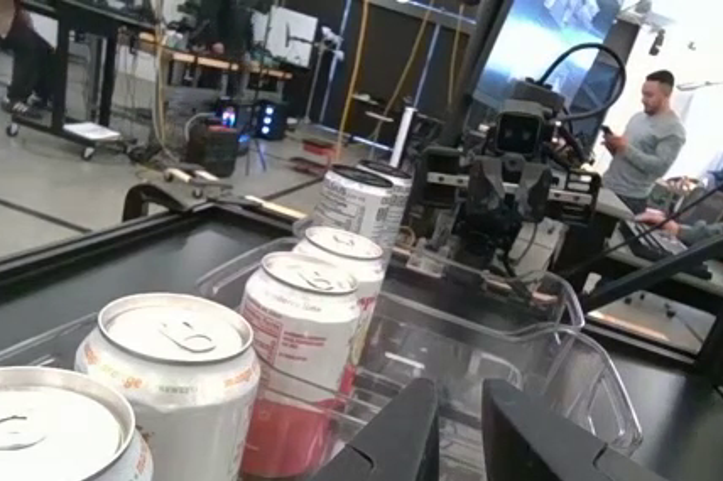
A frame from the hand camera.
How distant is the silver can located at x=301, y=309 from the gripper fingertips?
roughly 19.5 cm
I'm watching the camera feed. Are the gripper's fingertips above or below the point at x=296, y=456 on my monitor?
above
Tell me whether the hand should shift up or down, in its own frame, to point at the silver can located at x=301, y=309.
down
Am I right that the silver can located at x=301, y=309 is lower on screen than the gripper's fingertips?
no
